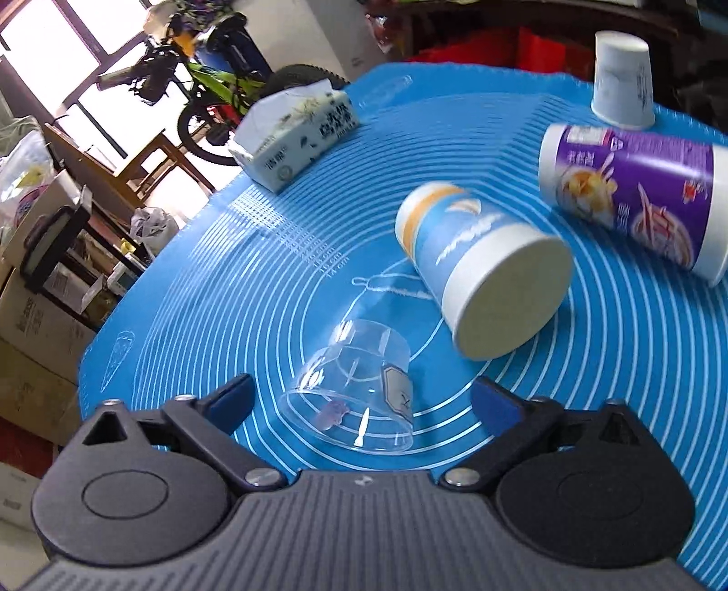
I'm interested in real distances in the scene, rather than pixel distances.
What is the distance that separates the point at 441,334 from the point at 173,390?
0.22 metres

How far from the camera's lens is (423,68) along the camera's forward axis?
0.40 m

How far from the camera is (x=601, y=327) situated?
0.15 m

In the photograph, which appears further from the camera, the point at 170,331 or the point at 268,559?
the point at 170,331

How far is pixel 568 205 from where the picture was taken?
16.7cm

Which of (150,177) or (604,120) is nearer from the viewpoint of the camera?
(604,120)

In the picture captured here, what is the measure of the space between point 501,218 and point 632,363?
0.10 metres

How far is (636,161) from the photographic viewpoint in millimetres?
118

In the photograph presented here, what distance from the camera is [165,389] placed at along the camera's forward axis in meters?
0.25

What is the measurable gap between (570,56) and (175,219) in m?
1.65

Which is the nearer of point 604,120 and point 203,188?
point 604,120

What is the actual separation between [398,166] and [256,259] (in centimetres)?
15.1

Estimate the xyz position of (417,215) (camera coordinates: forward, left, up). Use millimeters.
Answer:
(170, -26, 42)

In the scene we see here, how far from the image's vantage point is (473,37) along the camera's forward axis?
2.515 ft

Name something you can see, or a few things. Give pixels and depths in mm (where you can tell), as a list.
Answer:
- purple cup (637, 195): 122 mm
- clear plastic cup (359, 390)
- blue mat (255, 291): 270 mm
- blue-and-white cup (482, 277): 119 mm
- white paper cup (621, 86): 182 mm

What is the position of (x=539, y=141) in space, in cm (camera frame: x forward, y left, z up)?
(23.6, -14.5, 13.1)

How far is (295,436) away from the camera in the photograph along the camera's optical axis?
18.6cm

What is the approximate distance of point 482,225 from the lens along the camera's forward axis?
0.13 m
